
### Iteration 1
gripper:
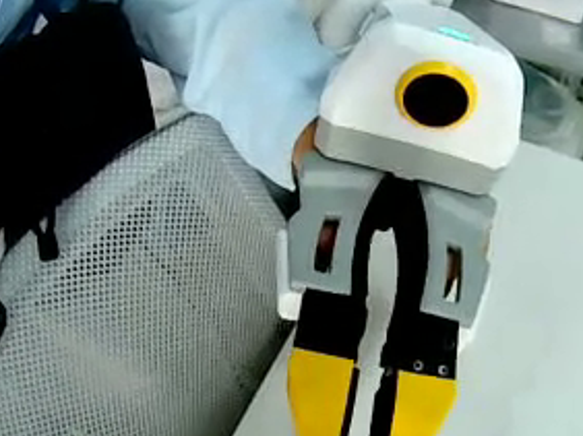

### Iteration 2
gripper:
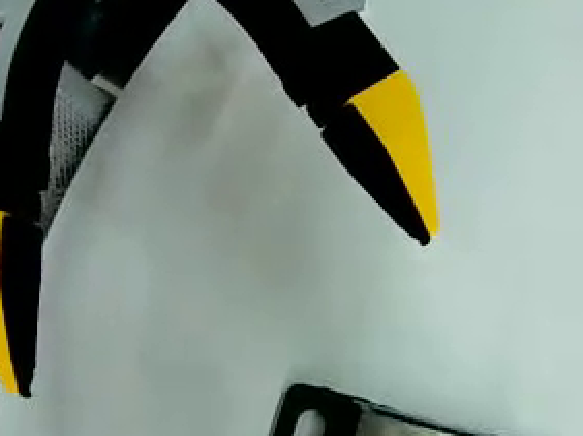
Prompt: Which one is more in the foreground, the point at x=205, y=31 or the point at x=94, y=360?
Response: the point at x=94, y=360

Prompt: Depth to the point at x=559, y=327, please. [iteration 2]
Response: approx. 0.178 m

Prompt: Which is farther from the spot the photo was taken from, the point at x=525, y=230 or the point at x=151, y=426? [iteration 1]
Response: the point at x=525, y=230

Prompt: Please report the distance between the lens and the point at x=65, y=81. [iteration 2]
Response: approx. 0.225 m

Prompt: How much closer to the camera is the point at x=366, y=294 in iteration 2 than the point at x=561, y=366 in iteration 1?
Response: 0.065 m

